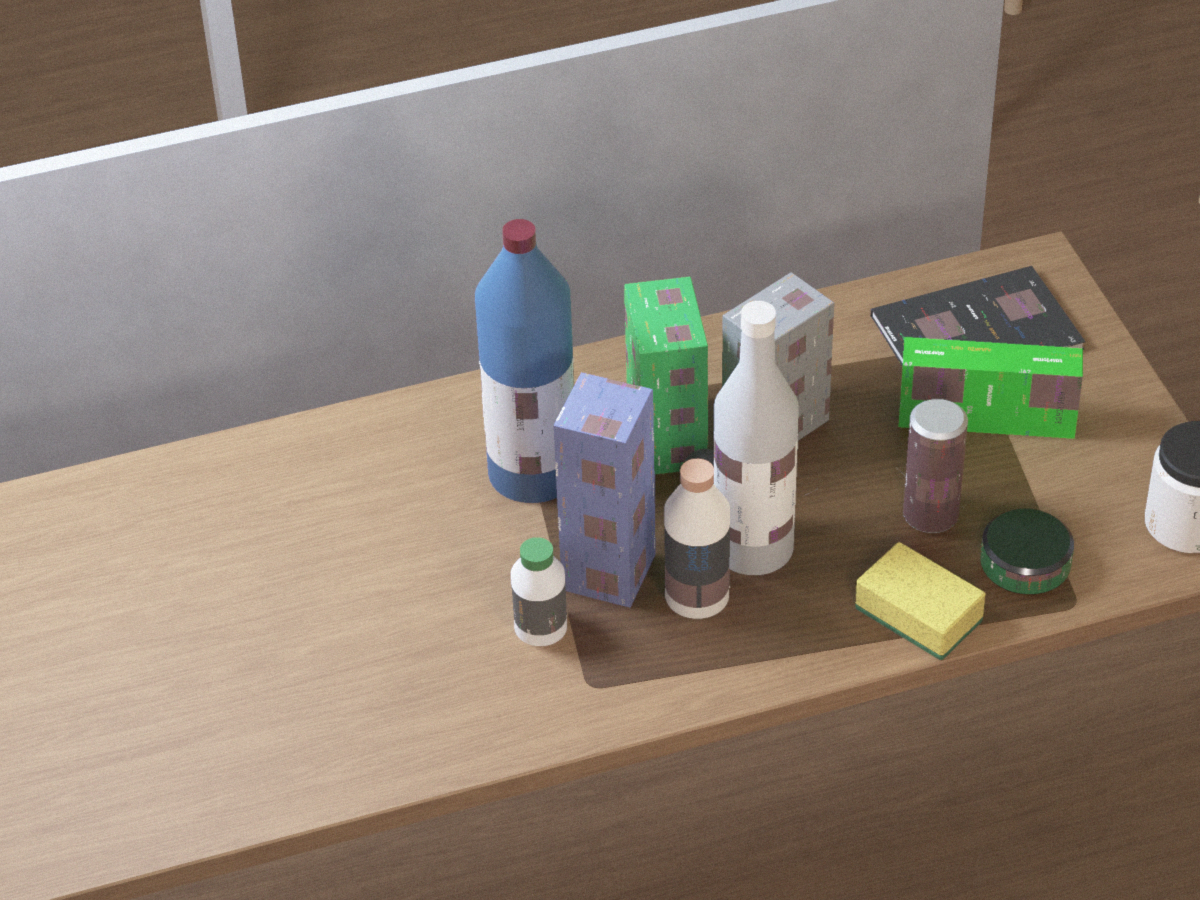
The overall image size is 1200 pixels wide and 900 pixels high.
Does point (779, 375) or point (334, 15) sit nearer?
point (779, 375)

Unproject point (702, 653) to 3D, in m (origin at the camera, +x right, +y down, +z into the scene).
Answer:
(0.094, 0.187, 2.602)

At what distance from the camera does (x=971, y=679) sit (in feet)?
11.758

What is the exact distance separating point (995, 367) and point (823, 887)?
34.61 inches

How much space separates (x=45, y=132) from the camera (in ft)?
14.425

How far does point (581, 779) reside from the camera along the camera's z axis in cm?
348.7

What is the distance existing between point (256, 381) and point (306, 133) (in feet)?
1.092

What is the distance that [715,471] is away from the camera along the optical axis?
2610mm

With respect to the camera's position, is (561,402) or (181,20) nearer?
(561,402)

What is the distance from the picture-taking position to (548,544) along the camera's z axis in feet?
8.399

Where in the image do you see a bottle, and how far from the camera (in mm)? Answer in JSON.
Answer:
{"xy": [539, 594], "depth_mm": 2563}

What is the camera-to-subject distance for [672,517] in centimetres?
255.6

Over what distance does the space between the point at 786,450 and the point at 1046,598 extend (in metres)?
0.292

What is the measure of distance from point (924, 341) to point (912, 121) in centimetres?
43.8

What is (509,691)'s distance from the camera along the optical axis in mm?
2577

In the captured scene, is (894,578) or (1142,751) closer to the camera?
(894,578)

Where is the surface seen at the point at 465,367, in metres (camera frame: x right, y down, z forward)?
(-0.150, -0.092, 3.162)

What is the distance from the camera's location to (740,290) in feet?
10.541
